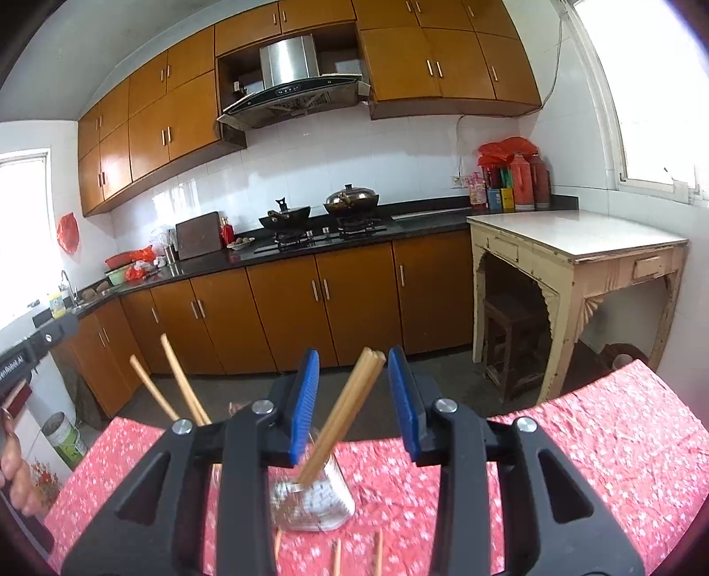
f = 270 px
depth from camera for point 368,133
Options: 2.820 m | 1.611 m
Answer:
1.611 m
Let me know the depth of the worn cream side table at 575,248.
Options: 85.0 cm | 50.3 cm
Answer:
50.3 cm
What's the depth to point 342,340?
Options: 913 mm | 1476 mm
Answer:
1476 mm
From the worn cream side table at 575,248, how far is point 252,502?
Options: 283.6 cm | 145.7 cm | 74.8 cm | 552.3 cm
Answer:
74.8 cm
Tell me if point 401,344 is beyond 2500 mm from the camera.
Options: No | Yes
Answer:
No
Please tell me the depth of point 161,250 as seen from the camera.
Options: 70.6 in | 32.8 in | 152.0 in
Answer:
70.6 in
